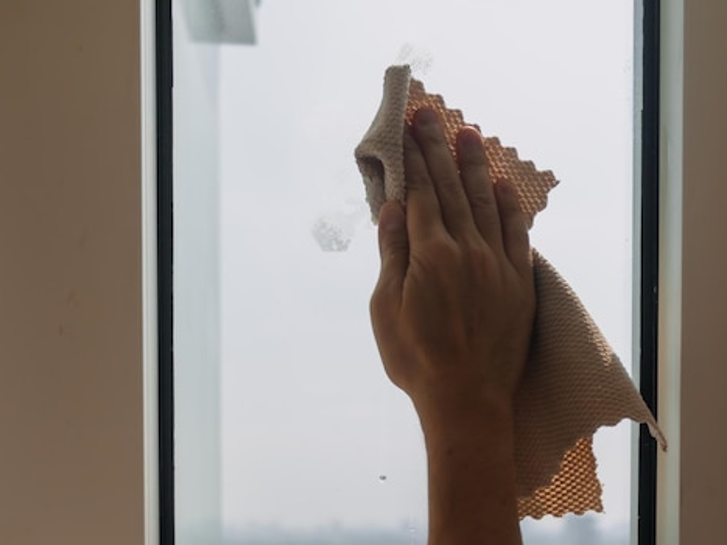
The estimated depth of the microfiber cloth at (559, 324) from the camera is 767 millimeters.
